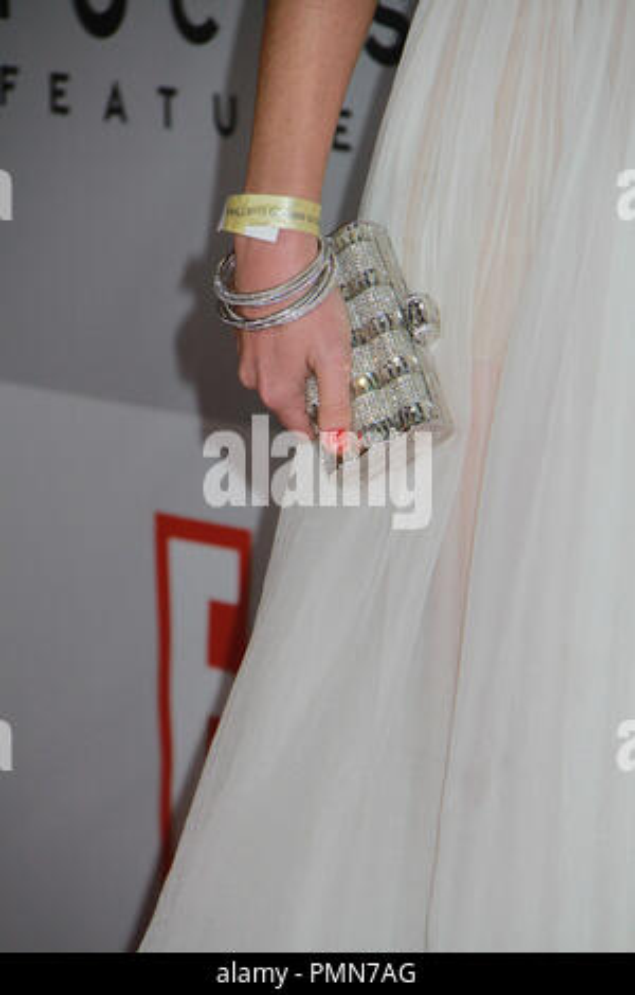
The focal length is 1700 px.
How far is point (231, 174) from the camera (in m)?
1.52
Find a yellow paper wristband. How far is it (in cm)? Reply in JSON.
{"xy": [269, 214], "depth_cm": 110.8}
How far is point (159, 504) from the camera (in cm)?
165.9
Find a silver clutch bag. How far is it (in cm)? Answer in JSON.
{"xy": [384, 341], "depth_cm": 110.7}
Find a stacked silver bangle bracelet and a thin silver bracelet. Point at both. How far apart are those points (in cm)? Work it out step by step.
Stacked silver bangle bracelet: at (276, 293), depth ≈ 109.9 cm
Thin silver bracelet: at (293, 308), depth ≈ 109.8 cm
Difference in the image plane ≈ 1.5 cm
Depth difference = 109.9 - 109.8 = 0.1 cm
Distance = sqrt(difference in the image plane^2 + depth difference^2) = sqrt(1.5^2 + 0.1^2) = 1.5 cm
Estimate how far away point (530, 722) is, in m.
1.09
